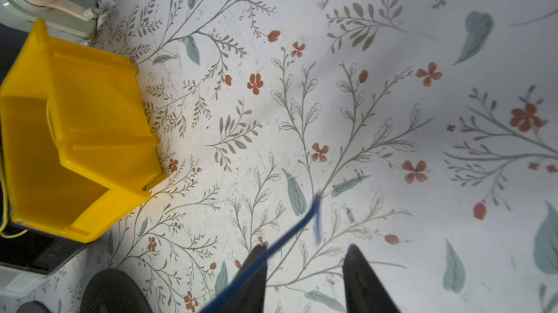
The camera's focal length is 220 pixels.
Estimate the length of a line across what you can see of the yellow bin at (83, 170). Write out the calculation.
Real size ≈ 19.1 cm
Opposite edges: (63, 40), (94, 239)
Size in pixels = √((94 - 63)² + (239 - 40)²) = 201 px
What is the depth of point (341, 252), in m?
0.153
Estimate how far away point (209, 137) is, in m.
0.213
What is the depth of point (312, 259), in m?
0.163
